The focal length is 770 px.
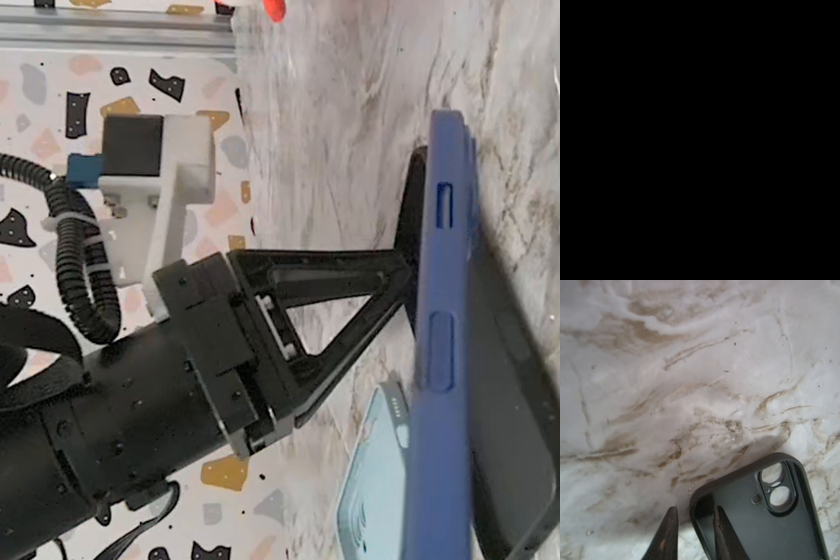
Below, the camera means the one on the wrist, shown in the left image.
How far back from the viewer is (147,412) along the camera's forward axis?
0.31 meters

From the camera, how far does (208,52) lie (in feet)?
3.15

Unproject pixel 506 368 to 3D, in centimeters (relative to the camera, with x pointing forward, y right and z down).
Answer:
(25.3, 7.8, 2.9)

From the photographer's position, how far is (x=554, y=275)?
0.751ft

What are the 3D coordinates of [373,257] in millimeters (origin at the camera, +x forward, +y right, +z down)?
(339, 44, -9)

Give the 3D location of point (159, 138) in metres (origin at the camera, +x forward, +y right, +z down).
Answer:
(0.350, -0.047, -0.057)

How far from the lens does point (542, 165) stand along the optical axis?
233mm

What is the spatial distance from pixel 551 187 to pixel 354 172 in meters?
0.22

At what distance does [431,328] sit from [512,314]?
156mm

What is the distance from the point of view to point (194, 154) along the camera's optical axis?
34.9 centimetres

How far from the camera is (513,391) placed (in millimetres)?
250

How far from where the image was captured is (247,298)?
1.015ft

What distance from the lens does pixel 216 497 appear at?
0.85 metres

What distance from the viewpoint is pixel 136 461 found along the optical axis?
1.018ft
